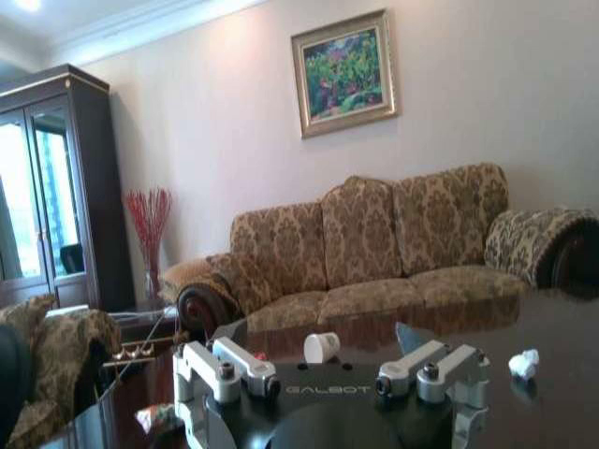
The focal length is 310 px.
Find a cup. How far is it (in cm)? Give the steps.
Location: (321, 347)
Opposite edges: (303, 347), (340, 347)
Apparent span = 340 − 303 = 37 px
Real span ≈ 11.1 cm
Distance = focal length × real span ÷ apparent span = 310 × 11.1 ÷ 37 = 93.0 cm
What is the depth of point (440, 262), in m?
2.08
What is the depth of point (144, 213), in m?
2.70
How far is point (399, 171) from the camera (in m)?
2.49
